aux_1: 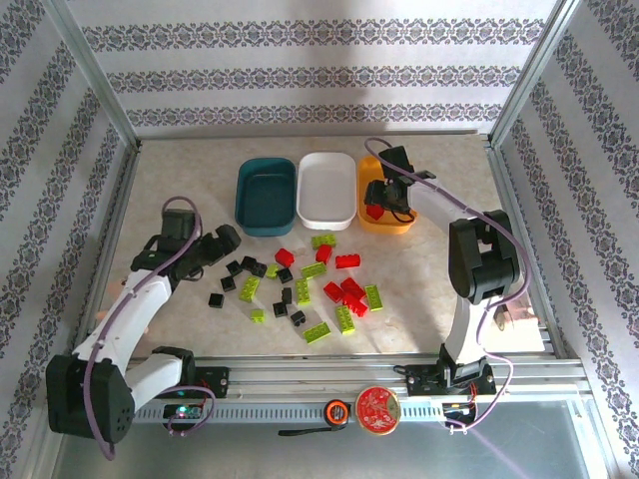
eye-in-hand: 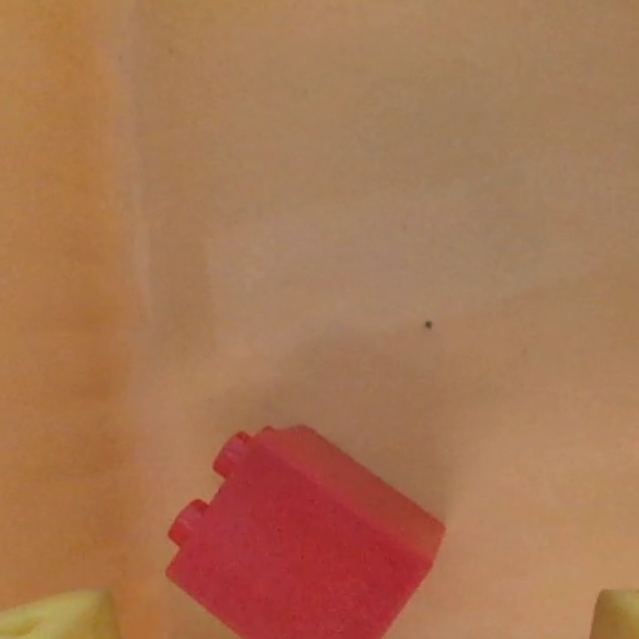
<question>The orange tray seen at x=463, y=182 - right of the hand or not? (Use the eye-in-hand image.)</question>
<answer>yes</answer>
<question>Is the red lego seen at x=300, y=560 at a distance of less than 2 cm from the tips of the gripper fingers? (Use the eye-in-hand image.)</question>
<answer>no</answer>
